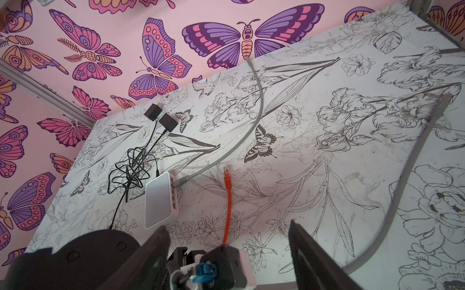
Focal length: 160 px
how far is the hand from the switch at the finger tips 30.3 cm
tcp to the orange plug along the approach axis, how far 19.9 cm
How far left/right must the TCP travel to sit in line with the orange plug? right: 0.3 cm
